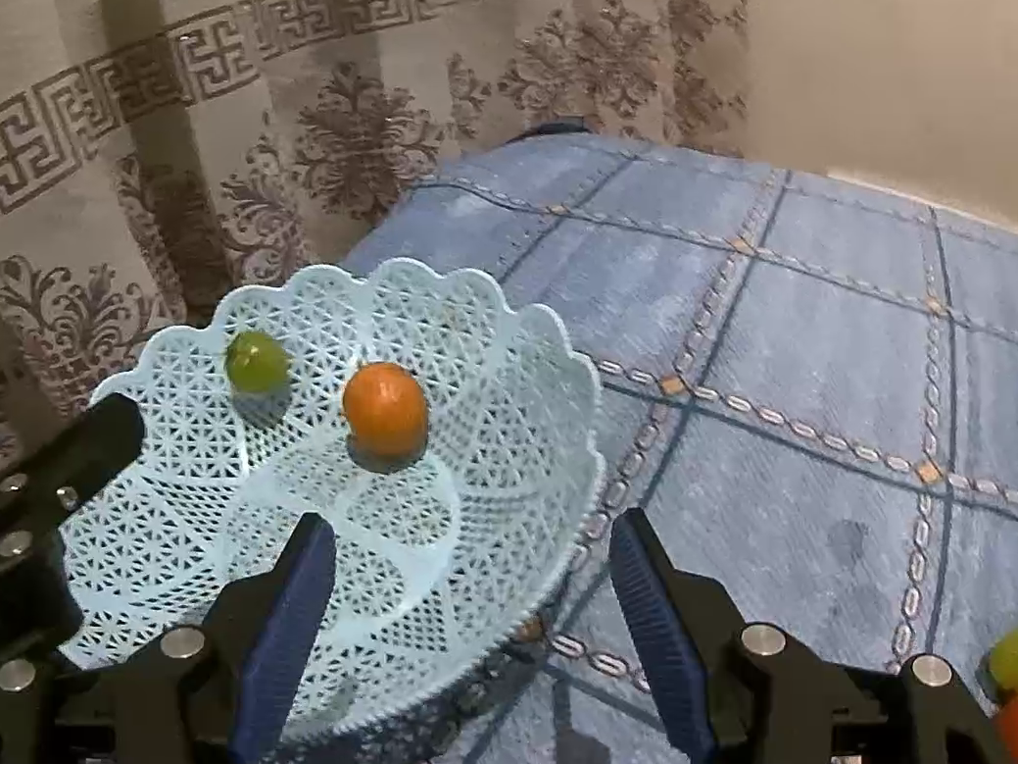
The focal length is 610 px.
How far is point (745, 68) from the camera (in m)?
0.885
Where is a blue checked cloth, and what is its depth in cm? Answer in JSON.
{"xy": [878, 414], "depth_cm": 22.9}
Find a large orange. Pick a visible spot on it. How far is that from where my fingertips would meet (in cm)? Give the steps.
Where the fingertips would meet: at (478, 534), depth ≈ 12.9 cm
Large orange: at (382, 400), depth ≈ 23.2 cm
Ahead = object depth - fingertip depth = 23.2 - 12.9 = 10.3 cm
Right of the fingertips ≈ -3.6 cm
Down from the fingertips ≈ -2.4 cm
Distance = √(ahead² + right² + down²) = √(10.3² + (-3.6)² + (-2.4)²) = 11.2 cm
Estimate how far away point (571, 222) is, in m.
0.377
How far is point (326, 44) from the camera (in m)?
0.397
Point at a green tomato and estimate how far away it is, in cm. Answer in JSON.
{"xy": [258, 365], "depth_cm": 25.6}
